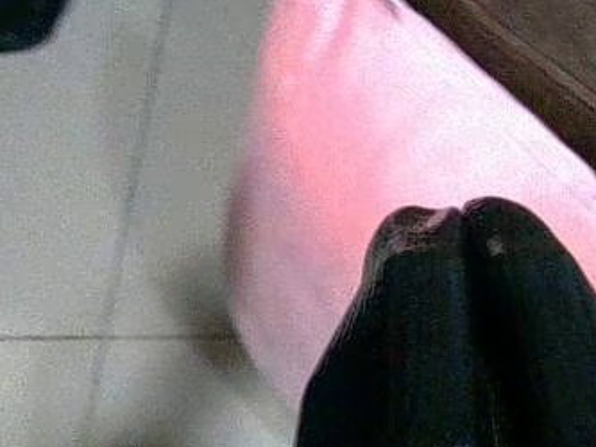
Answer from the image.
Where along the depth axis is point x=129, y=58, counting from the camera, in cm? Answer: 86.7
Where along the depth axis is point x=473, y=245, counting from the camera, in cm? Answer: 8.0
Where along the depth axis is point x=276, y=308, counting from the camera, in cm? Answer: 45.4
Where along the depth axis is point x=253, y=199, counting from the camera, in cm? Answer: 45.1
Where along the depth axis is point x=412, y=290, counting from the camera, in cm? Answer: 7.0
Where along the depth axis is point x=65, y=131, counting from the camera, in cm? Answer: 83.6
